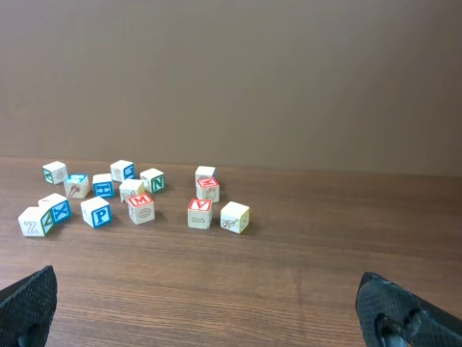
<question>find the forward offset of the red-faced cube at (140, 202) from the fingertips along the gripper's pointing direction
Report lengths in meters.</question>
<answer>0.32 meters.</answer>
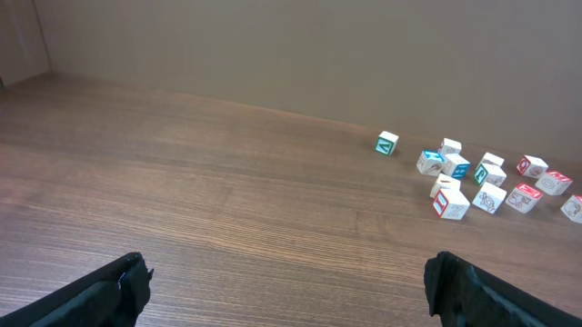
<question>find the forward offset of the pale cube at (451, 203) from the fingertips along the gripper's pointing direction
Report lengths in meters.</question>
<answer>0.25 meters.</answer>
